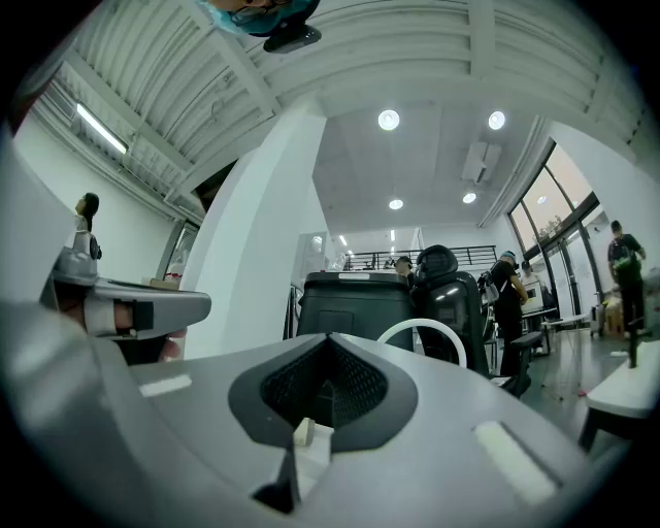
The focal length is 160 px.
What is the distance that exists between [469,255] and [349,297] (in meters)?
6.87

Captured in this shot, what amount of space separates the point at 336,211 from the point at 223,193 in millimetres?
5923

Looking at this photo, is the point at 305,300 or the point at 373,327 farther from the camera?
the point at 305,300

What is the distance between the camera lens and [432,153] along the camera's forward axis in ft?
12.30

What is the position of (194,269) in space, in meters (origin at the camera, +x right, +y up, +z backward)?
(-0.999, -0.081, -0.938)

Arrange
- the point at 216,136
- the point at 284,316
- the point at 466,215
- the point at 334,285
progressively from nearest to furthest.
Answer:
1. the point at 284,316
2. the point at 334,285
3. the point at 216,136
4. the point at 466,215

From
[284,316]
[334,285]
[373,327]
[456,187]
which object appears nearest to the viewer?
[284,316]

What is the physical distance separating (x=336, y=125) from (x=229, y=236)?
488.7 cm

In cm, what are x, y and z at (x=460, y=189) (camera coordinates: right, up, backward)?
(479.4, 255.5, -444.3)

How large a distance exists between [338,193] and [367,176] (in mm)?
1322

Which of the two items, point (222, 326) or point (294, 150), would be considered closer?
point (222, 326)

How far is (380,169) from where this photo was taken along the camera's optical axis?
4692 mm

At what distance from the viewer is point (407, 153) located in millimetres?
3980

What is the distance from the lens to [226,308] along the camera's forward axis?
12.67 inches

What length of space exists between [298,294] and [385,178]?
5347mm

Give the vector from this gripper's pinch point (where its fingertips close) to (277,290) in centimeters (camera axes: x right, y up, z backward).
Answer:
(-16.7, -5.3, -39.7)

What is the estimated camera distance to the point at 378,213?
6.46 meters

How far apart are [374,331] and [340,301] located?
19.2cm

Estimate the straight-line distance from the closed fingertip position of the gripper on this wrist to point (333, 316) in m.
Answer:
0.58

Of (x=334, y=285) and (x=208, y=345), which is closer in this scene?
(x=208, y=345)

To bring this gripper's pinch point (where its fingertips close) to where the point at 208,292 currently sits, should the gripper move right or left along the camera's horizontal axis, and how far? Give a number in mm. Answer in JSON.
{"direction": "left", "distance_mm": 330}

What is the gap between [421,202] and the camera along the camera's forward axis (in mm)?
5448

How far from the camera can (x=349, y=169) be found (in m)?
4.92

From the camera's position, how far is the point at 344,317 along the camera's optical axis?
0.64 meters

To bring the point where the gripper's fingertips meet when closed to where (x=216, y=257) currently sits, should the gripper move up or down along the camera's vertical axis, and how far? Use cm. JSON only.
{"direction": "up", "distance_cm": 5.8}

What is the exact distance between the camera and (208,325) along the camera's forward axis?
12.74 inches

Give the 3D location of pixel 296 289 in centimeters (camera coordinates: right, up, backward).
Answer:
(-25.1, -23.0, -114.9)
